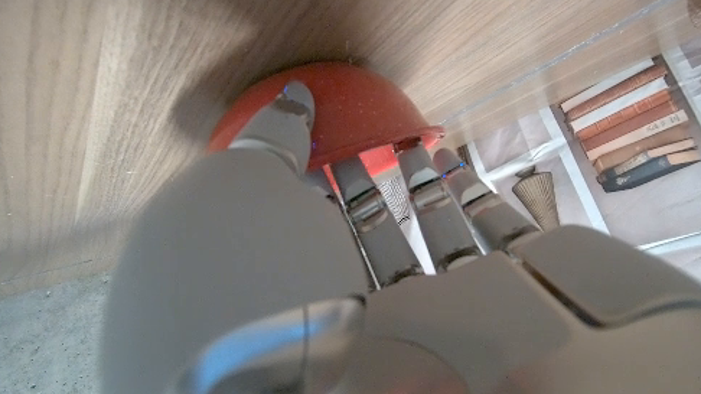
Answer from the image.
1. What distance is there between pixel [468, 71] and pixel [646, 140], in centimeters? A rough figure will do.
39 cm
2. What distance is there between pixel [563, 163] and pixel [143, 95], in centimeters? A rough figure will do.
61 cm
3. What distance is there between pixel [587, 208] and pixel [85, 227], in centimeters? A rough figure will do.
70 cm
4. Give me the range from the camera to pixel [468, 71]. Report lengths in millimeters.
265 mm
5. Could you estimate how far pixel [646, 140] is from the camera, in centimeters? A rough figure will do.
46 cm
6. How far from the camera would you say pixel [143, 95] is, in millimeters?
157 mm
